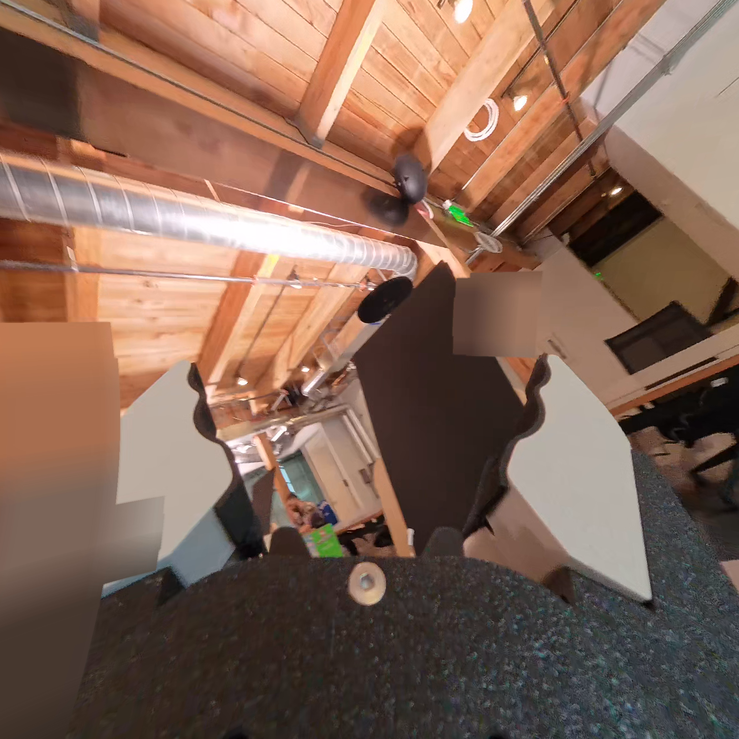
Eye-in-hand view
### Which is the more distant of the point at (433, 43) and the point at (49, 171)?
Of the point at (433, 43) and the point at (49, 171), the more distant from the viewpoint is the point at (433, 43).

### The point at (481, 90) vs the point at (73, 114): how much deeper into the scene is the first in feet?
How much farther the point at (481, 90) is than the point at (73, 114) from the camera: 5.0 ft.

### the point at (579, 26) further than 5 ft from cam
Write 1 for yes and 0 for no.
1

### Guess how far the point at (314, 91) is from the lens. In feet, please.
Seen from the camera, the point at (314, 91) lies at a depth of 7.0 ft.

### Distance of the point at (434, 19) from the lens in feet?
The distance from the camera to the point at (434, 19) is 7.3 ft.

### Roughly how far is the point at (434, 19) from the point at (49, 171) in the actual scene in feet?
The 3D distance between the point at (434, 19) and the point at (49, 171) comes to 8.6 ft.

